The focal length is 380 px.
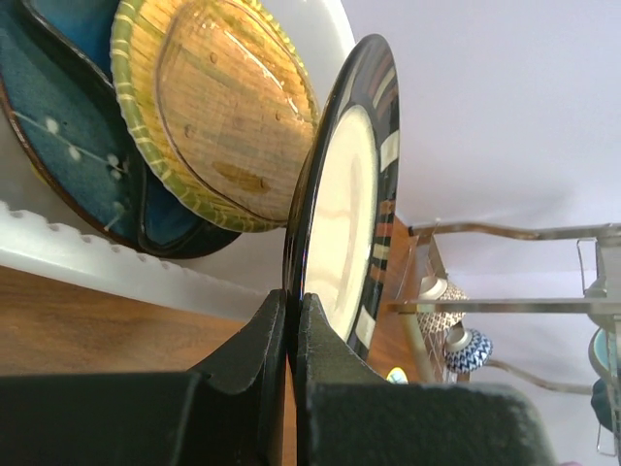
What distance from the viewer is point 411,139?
0.572m

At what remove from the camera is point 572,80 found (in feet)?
1.437

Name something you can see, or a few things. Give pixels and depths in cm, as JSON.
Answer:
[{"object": "dark blue plate", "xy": [68, 146], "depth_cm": 20.4}, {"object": "yellow woven plate", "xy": [223, 116], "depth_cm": 26.2}]

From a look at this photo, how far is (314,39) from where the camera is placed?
0.341m

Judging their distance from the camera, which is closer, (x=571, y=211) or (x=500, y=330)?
(x=571, y=211)

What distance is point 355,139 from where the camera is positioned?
0.210 meters

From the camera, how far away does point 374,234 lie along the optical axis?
0.915 ft

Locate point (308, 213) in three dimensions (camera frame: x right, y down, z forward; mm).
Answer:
(-3, -8, 128)

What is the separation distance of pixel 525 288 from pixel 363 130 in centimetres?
97.4

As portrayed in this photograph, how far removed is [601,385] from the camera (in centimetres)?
67.6

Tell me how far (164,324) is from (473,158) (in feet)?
1.683

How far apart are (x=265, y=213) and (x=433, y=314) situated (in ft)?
1.537

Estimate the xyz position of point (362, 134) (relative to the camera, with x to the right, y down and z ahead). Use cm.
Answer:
(2.6, -5.8, 21.6)

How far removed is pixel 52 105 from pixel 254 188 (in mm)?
125

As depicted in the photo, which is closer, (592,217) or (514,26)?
(514,26)

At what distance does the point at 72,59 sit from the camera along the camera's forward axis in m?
0.187

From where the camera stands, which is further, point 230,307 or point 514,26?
point 514,26

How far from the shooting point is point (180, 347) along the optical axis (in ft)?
1.110
